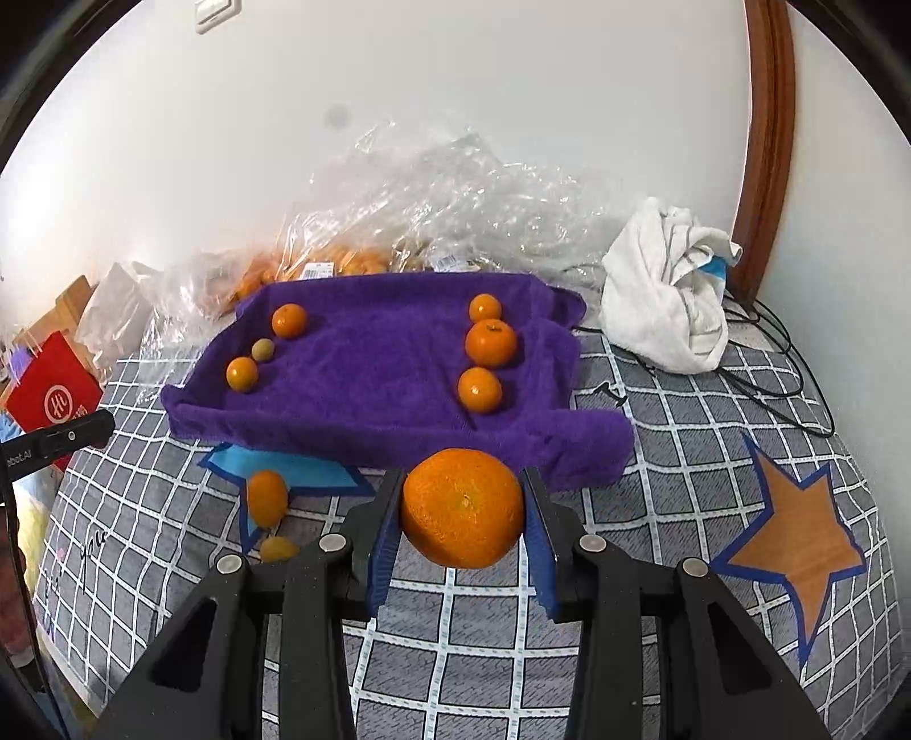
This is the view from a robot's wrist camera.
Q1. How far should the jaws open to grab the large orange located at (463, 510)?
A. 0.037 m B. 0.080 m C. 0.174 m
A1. A. 0.037 m

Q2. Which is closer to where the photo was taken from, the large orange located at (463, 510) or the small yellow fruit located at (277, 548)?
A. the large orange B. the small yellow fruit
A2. A. the large orange

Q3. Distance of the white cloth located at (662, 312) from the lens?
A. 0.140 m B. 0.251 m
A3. B. 0.251 m

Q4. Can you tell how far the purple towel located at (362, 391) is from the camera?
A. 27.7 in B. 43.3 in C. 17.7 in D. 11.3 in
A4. D. 11.3 in

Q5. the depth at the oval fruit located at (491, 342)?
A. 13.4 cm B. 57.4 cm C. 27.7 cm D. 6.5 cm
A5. C. 27.7 cm

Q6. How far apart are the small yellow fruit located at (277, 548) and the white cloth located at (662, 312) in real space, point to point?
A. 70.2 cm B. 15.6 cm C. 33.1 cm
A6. C. 33.1 cm

